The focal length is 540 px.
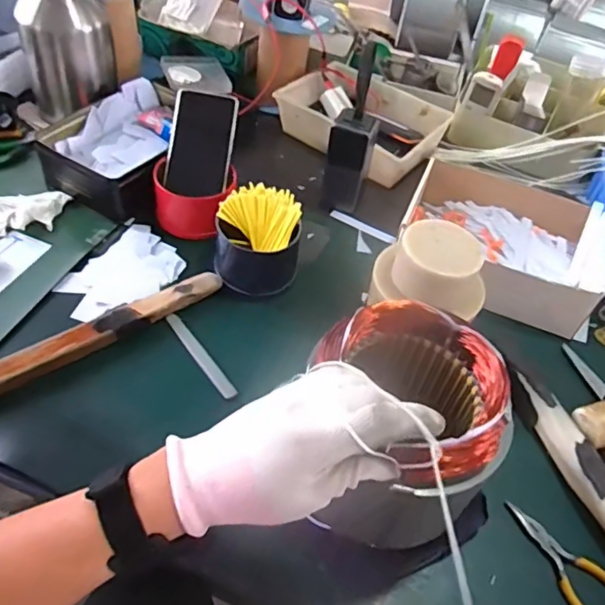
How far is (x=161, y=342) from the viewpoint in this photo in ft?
1.978

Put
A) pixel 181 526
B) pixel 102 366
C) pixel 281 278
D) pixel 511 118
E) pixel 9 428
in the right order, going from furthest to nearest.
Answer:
1. pixel 511 118
2. pixel 281 278
3. pixel 102 366
4. pixel 9 428
5. pixel 181 526

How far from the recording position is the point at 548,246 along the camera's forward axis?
0.730m

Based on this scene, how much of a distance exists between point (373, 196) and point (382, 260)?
0.288 metres

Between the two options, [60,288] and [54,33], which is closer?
[60,288]

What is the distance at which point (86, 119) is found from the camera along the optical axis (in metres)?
0.751

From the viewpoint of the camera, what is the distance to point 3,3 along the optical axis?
854 millimetres

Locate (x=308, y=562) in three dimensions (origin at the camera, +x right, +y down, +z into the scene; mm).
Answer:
(5, 220, 461)

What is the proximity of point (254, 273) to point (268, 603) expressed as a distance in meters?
0.340

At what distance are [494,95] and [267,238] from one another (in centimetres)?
44.8

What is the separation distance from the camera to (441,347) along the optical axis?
439 mm

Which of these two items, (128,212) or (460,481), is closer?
(460,481)

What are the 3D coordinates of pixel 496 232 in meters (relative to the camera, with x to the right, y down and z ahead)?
(0.258, -0.092, 0.721)

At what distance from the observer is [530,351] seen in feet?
2.096

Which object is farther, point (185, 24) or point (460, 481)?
point (185, 24)

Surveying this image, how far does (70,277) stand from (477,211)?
1.763ft

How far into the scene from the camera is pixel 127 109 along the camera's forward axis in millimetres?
789

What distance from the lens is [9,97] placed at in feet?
2.606

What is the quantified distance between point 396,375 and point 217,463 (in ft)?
0.587

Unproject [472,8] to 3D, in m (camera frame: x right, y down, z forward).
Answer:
(0.323, -0.558, 1.031)

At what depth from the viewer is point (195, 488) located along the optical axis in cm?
33.2

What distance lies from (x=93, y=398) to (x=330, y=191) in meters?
0.411

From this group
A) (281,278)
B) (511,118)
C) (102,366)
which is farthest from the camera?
(511,118)
